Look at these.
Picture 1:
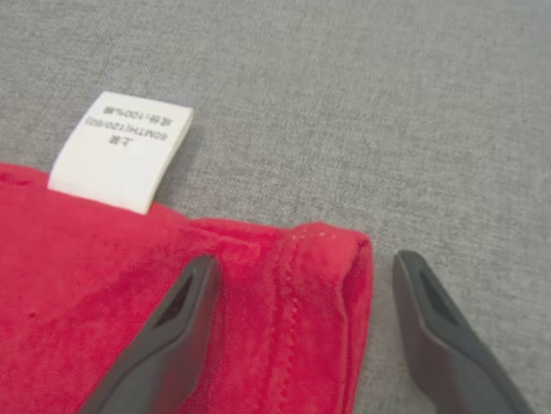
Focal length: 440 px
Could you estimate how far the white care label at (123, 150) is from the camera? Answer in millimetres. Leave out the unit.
112
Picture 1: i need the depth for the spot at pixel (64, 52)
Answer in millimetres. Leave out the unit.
146
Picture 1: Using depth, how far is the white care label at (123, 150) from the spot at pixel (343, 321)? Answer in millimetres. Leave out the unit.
68
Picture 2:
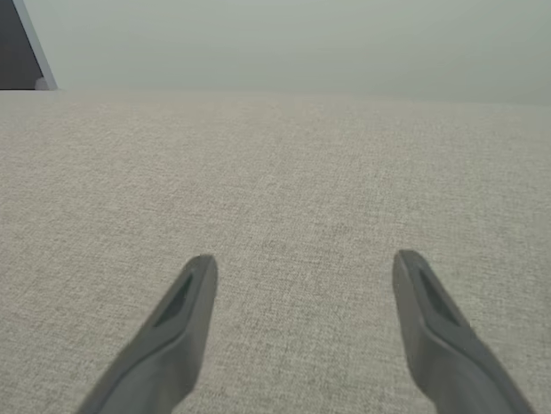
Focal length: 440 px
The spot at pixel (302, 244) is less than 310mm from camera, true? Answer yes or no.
yes
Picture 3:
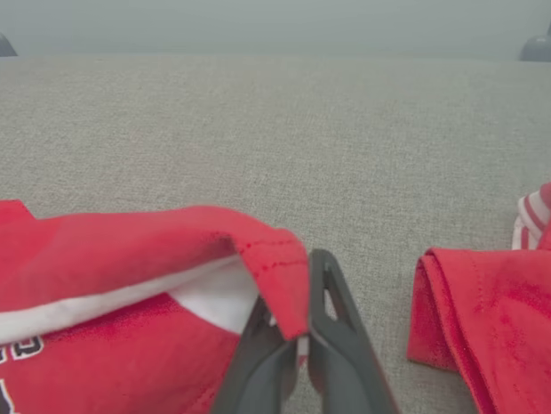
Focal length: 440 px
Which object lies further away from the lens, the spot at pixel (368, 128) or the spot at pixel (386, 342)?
spot at pixel (368, 128)
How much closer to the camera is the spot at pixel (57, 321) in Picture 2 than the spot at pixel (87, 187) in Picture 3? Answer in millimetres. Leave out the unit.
110
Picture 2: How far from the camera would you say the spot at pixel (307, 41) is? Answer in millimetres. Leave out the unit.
683
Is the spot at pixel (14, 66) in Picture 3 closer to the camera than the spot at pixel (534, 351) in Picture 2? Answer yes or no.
no
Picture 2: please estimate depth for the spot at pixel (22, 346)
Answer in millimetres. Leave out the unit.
179
